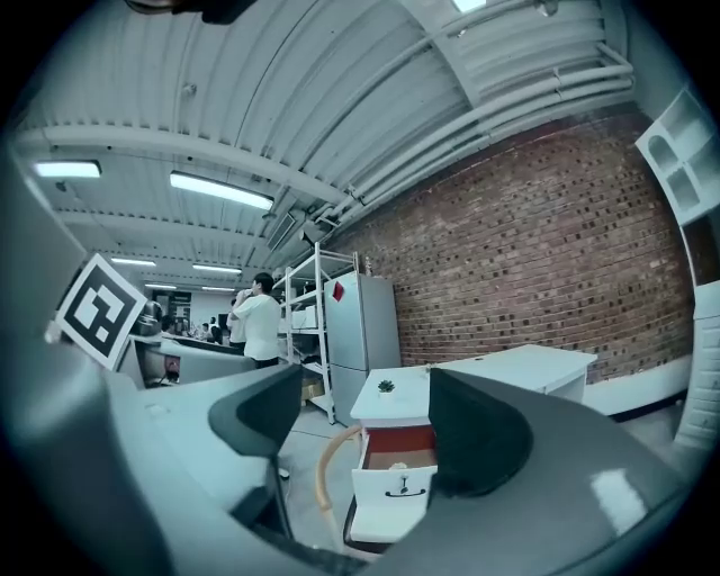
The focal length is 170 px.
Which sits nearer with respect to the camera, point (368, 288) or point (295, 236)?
point (368, 288)

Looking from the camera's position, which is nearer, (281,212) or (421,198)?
(421,198)

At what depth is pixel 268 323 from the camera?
162.9 centimetres

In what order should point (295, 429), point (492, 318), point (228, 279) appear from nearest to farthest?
point (492, 318)
point (295, 429)
point (228, 279)

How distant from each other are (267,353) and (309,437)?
2.999 feet

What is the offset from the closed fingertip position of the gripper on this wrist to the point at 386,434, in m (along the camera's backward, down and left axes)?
(-0.464, 0.572, -0.105)

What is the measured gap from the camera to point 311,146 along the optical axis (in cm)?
147.3

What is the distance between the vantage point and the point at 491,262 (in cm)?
115.8

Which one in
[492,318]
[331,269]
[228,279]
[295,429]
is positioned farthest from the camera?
[228,279]

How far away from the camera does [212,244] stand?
3.086 meters

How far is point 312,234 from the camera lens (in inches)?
104.88

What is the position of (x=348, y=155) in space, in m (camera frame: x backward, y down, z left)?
(-1.641, -1.455, 0.165)

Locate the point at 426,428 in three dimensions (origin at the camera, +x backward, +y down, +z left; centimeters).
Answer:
(-55.0, 58.5, -26.2)

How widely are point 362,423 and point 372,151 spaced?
2.300 meters

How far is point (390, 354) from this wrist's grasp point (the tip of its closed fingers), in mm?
1571

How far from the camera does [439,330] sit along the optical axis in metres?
1.438

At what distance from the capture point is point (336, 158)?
1.660 meters

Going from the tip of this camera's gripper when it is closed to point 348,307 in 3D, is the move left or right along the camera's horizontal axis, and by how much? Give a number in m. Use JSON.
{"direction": "left", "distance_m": 0.120}

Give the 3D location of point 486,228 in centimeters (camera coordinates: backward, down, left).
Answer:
(-118.2, -46.2, -101.6)

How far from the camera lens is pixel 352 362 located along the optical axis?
136.7 centimetres

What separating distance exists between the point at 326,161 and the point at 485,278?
202.0cm

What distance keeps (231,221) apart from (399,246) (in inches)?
114.34

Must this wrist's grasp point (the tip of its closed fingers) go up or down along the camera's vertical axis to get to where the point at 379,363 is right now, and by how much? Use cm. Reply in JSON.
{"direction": "down", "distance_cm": 63.3}

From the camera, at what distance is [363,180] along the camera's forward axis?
80.62 inches

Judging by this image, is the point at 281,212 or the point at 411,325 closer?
the point at 411,325

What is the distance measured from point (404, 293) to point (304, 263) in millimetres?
1261

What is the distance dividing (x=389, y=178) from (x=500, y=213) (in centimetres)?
115.8
